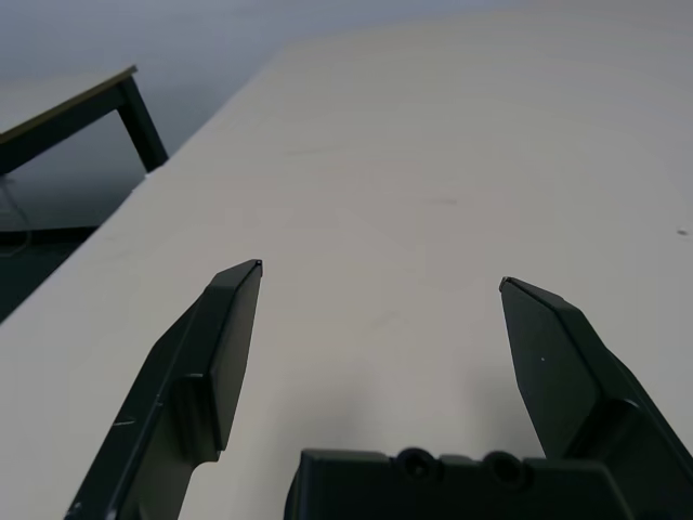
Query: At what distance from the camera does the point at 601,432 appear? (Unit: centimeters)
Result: Roughly 8.4 cm.
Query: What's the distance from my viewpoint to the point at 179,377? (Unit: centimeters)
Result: Roughly 7.8 cm.
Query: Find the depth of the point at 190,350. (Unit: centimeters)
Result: Roughly 8.4 cm.
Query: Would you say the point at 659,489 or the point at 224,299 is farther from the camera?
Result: The point at 224,299.
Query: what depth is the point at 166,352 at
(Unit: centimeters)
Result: Roughly 8.4 cm.
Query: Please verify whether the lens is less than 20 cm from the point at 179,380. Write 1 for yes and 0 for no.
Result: 1
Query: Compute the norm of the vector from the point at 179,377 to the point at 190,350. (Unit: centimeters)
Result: Roughly 0.7 cm.
